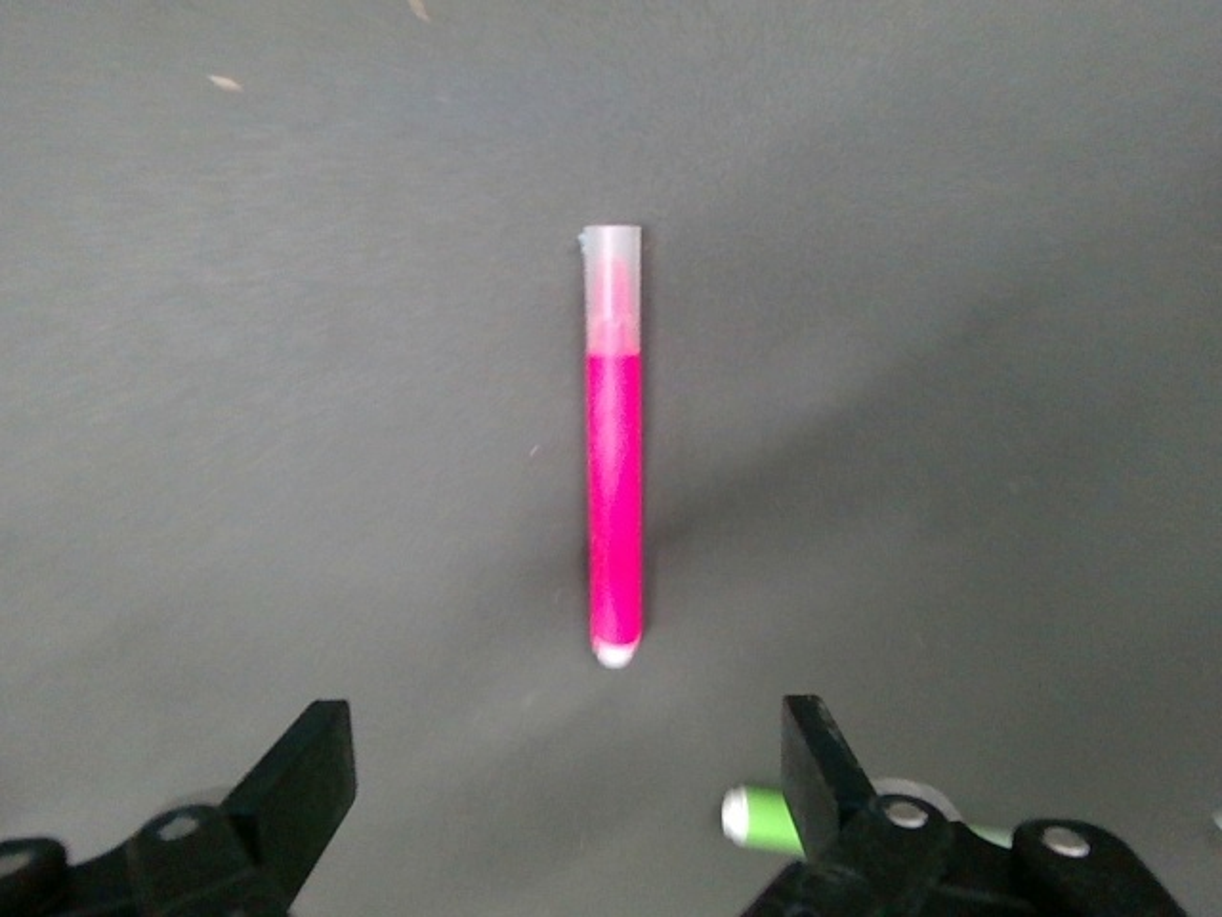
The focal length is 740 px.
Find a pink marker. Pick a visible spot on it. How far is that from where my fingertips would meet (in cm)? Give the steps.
Where the fingertips would meet: at (570, 746), depth ≈ 16.4 cm
Pink marker: at (613, 501), depth ≈ 22.3 cm
Forward = object depth − fingertip depth = 22.3 − 16.4 = 5.9 cm
Right of the fingertips ≈ 0.9 cm
Down from the fingertips ≈ -5.2 cm
Distance = √(forward² + right² + down²) = √(5.9² + 0.9² + (-5.2)²) = 7.9 cm
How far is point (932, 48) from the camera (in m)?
0.20
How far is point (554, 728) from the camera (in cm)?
25.6
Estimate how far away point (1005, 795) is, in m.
0.27
